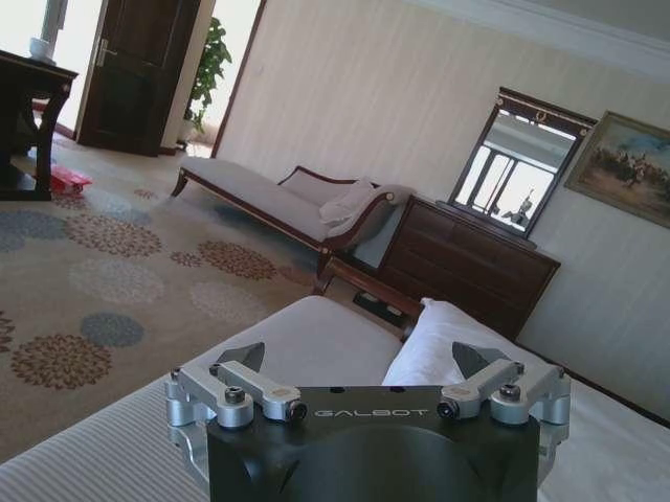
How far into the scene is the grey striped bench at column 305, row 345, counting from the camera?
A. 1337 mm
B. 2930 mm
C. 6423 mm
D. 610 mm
A.
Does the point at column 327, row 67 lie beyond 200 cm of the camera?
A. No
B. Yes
B.
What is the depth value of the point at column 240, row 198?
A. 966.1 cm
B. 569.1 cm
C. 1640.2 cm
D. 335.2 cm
D.
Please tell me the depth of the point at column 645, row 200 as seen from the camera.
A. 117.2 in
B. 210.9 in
A.
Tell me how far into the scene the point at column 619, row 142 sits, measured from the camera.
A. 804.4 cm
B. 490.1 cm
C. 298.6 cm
C.
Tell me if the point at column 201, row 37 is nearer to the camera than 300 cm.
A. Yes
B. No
B.
